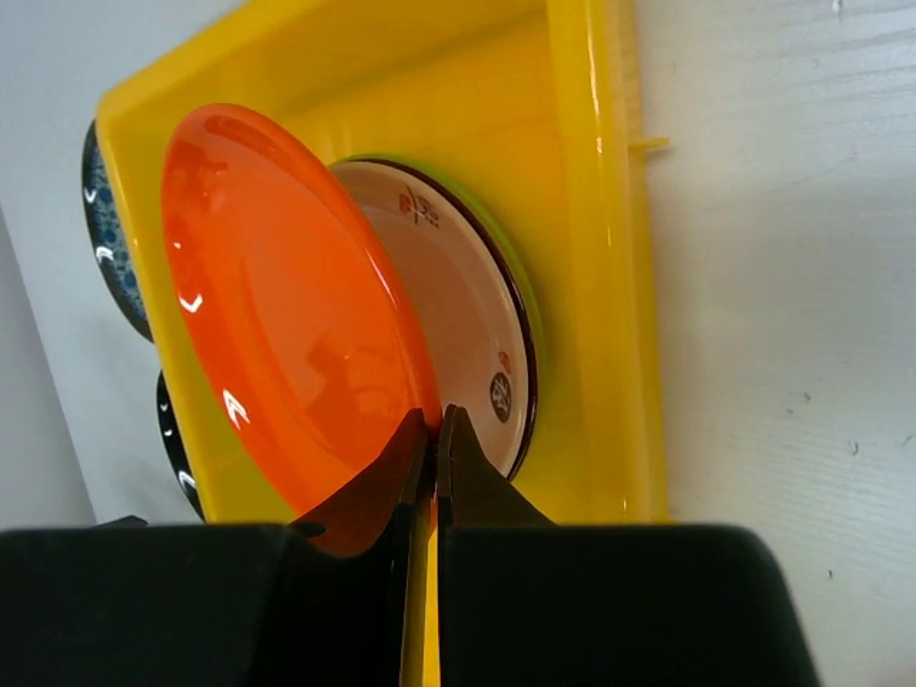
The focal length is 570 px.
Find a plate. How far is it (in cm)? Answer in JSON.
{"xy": [437, 235], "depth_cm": 20.7}
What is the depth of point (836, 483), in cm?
16.7
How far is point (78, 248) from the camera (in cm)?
47.8
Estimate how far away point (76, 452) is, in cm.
64.6
